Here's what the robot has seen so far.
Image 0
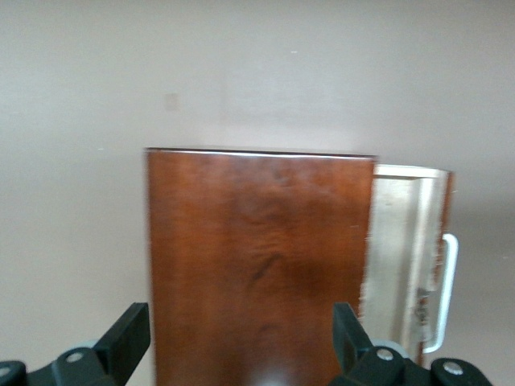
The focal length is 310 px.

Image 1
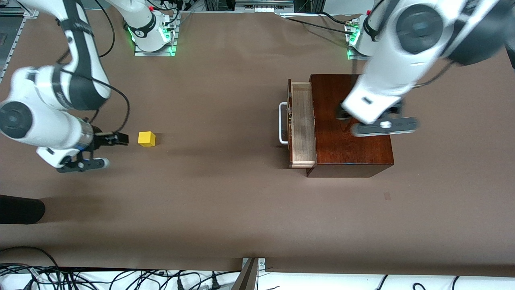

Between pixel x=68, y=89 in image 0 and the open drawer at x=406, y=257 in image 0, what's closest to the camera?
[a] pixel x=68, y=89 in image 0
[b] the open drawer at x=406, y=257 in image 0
b
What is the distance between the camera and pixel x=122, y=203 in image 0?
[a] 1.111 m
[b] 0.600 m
b
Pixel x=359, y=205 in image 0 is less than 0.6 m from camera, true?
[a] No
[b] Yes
b
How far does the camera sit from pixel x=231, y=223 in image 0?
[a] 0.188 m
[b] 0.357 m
b
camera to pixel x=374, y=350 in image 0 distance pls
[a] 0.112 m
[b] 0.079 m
a
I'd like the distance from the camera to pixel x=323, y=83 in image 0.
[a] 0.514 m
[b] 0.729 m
a
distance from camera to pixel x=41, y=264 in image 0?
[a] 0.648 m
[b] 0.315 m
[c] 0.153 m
a
